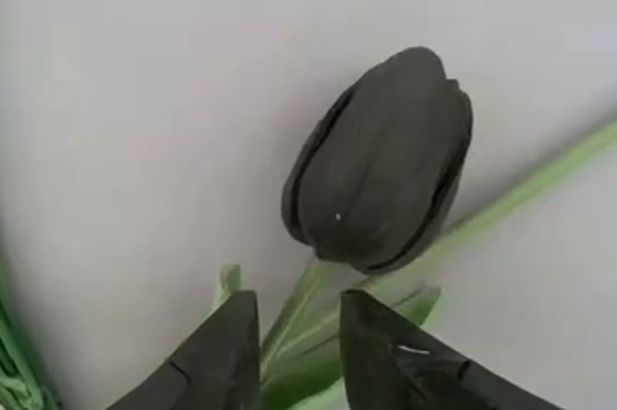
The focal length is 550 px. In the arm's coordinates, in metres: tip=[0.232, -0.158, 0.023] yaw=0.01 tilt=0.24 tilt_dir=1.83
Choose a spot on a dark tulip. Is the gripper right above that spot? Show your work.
Dark tulip: at (369, 194)
Spot straight below the gripper: (296, 286)
Gap right in the image ≈ 0.013 m
Gap up in the image ≈ 0.024 m
Image right, in the arm's axes = (cos(yaw), sin(yaw)) = (cos(0.01), sin(0.01)) = (1.000, 0.010)
Image up, in the arm's axes = (-sin(yaw), cos(yaw)) = (-0.010, 1.000)
Move = gap right × image right + gap up × image up = 0.013 × (1.000, 0.010) + 0.024 × (-0.010, 1.000) = (0.013, 0.024) m
Goal = tip + move = (0.232, -0.158) + (0.013, 0.024) = (0.245, -0.134) m
Distance to move = √(0.013² + 0.024²) = 0.027 m
Lined up (within 0.02 m)? 0.027 ≥ 0.02, so no
